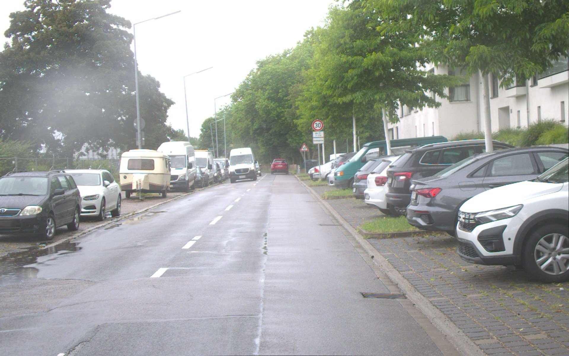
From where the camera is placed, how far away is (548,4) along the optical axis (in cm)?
1722

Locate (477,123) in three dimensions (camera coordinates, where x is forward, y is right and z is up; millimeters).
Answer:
(61152, 11719, 3019)

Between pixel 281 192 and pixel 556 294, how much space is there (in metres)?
43.2

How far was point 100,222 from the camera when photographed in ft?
98.2

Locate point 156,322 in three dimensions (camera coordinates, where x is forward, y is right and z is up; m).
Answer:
(9.59, -1.19, -1.39)

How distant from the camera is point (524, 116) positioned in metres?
52.0

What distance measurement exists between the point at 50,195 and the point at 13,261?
6096 mm

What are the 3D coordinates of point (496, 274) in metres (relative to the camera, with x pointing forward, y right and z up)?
(11.00, 2.32, -1.08)

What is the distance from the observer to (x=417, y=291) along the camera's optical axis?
12.1 m

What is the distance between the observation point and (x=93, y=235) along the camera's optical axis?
24.6 metres

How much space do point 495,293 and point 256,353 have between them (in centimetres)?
422

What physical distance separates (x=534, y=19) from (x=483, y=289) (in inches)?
293

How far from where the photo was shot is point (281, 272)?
557 inches

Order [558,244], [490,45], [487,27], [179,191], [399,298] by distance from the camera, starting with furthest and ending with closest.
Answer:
[179,191] → [490,45] → [487,27] → [399,298] → [558,244]

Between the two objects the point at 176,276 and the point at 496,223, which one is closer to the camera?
the point at 496,223

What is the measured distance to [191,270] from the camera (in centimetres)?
1450

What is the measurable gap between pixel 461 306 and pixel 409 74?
84.2 feet

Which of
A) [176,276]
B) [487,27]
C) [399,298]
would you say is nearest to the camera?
[399,298]

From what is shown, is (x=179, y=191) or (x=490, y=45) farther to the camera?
(x=179, y=191)

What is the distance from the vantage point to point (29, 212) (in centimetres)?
2194

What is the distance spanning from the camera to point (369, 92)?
125 ft

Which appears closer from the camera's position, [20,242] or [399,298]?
[399,298]

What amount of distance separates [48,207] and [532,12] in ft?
36.1
